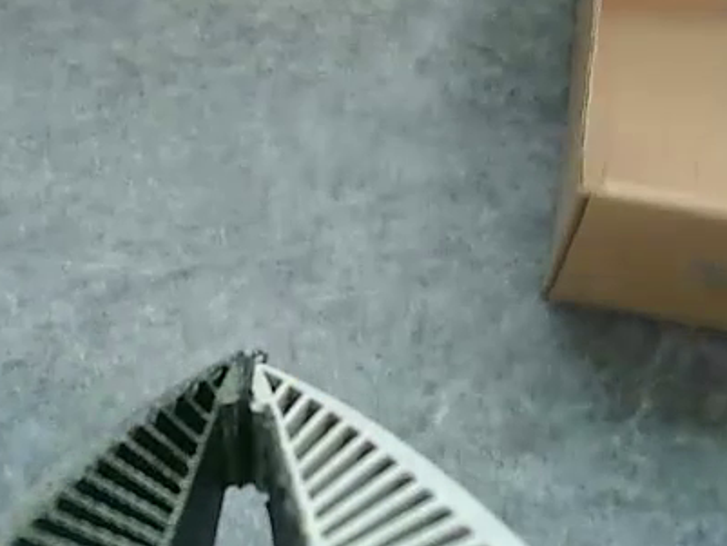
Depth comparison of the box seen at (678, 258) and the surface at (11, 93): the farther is the surface at (11, 93).
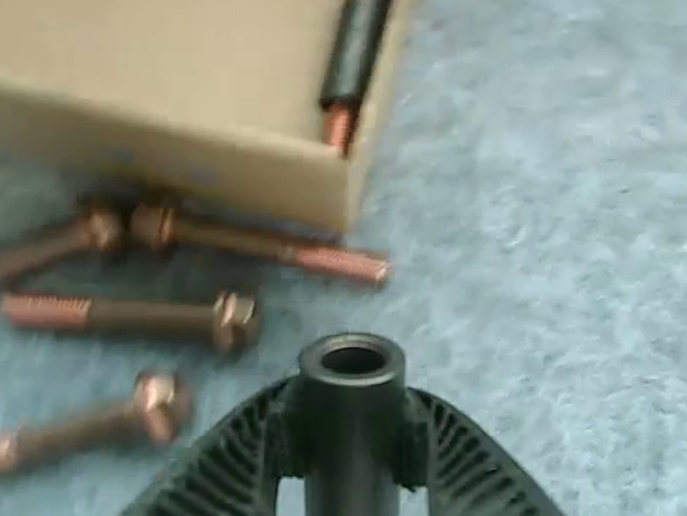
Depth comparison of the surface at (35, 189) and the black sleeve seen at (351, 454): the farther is the surface at (35, 189).
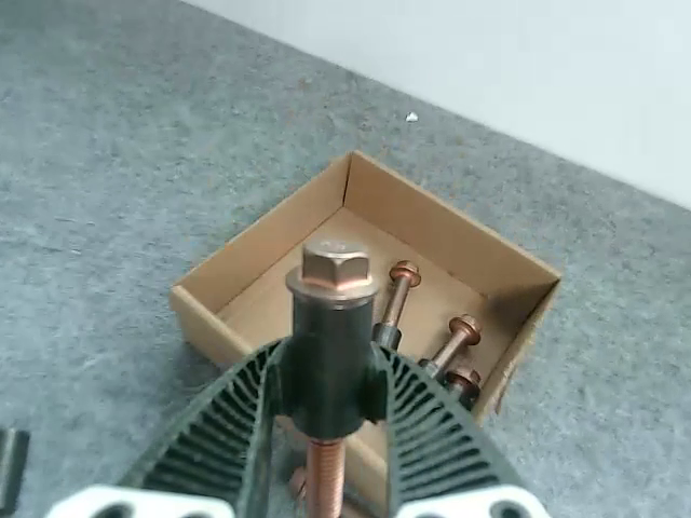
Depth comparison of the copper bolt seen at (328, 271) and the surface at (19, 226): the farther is the surface at (19, 226).
